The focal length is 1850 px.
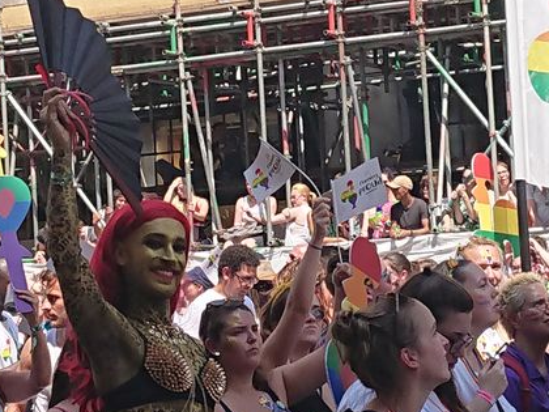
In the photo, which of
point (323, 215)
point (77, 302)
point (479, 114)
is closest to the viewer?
point (77, 302)

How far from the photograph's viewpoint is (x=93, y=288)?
4.46 m

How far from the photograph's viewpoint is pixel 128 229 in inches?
188

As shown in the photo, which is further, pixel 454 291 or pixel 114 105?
pixel 454 291

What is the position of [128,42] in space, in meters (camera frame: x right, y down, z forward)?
(-1.64, -1.84, 20.83)

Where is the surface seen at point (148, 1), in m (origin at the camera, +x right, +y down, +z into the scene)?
(-1.43, -2.31, 20.92)

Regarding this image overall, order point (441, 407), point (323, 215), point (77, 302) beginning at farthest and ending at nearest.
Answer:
point (323, 215) > point (441, 407) > point (77, 302)

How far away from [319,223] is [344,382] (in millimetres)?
681

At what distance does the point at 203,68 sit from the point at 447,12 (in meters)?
3.00

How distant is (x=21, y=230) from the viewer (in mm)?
23147

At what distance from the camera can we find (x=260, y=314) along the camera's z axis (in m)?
7.20

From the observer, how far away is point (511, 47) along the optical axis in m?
11.2

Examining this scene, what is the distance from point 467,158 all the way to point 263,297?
11.2 metres

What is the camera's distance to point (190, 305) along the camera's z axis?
10.1 meters

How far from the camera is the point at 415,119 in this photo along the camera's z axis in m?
21.6

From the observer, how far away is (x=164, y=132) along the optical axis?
23.2 m

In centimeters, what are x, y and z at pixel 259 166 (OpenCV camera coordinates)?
(-8, -21, 1000)

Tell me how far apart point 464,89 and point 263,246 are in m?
4.33

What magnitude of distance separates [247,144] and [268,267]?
1106 centimetres

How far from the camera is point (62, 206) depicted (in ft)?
14.5

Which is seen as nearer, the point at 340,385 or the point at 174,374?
the point at 174,374

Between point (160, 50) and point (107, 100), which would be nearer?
point (107, 100)

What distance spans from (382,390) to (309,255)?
55.4 inches
